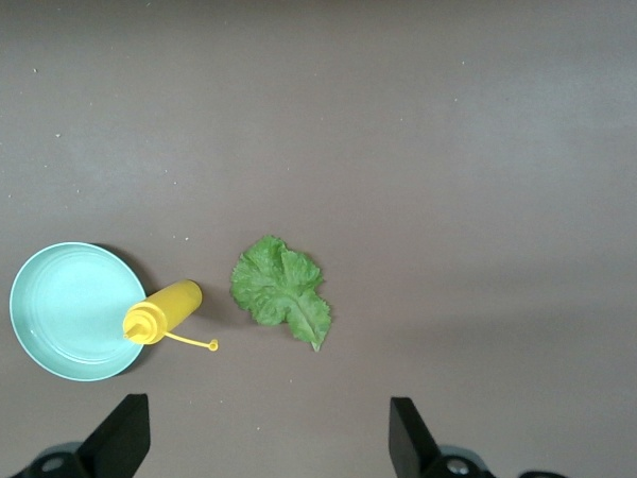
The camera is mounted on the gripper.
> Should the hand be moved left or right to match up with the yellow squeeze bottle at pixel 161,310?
Left
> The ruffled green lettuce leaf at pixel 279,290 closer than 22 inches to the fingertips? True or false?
True
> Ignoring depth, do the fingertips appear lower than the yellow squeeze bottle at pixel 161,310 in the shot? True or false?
True
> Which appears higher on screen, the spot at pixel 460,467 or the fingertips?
The fingertips
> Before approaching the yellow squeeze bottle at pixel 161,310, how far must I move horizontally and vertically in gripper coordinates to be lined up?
136 millimeters left; 31 millimeters down
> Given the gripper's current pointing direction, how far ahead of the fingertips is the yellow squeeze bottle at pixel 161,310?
279 millimeters
